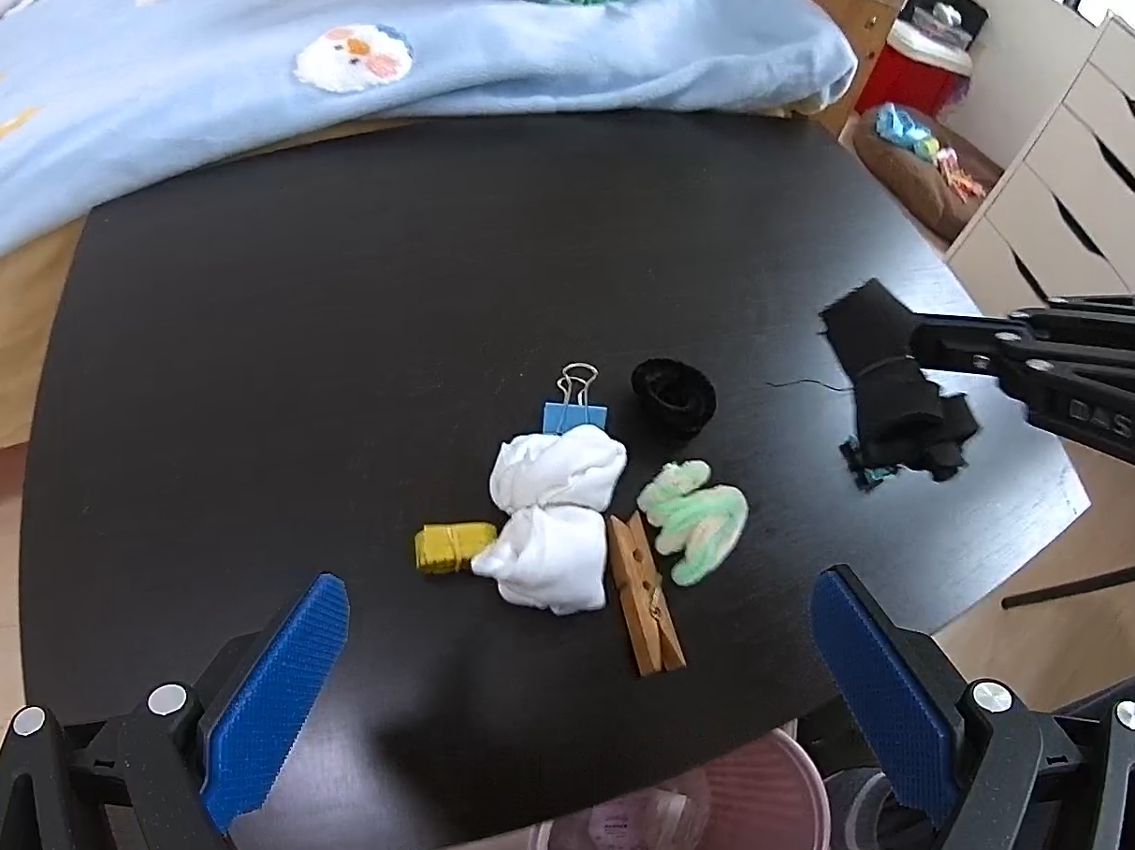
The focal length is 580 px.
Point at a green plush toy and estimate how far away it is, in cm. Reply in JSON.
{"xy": [700, 521], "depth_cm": 19.6}
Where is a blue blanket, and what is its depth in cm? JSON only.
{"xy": [263, 19], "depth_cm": 37.1}
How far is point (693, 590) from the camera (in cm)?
21.3
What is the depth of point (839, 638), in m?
0.10
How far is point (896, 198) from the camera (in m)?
1.11
